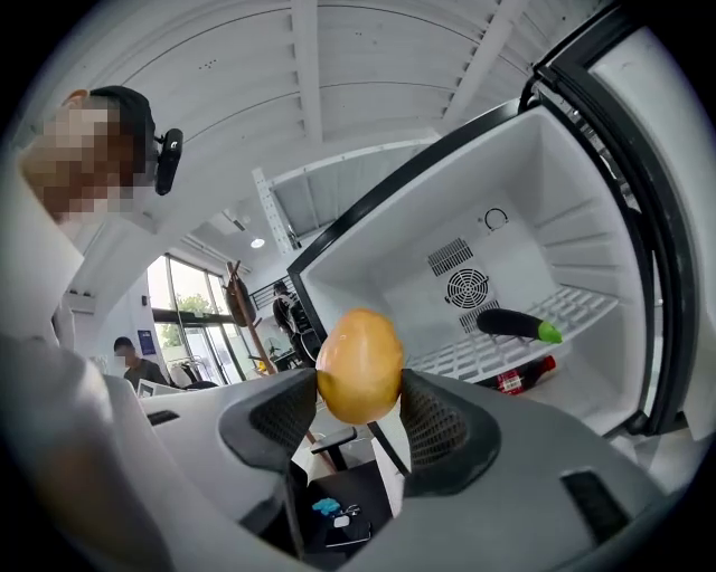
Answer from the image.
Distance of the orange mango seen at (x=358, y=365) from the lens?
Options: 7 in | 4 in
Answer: 4 in
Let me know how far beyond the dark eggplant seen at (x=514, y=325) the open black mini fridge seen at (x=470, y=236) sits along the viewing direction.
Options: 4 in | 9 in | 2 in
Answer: 4 in
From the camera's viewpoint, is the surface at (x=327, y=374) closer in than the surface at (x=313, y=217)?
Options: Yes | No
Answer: Yes
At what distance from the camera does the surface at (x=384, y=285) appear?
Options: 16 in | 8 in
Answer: 16 in
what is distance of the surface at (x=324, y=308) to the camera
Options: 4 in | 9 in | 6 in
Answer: 9 in
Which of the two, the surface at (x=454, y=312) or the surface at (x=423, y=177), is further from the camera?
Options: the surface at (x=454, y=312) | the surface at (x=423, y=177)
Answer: the surface at (x=454, y=312)
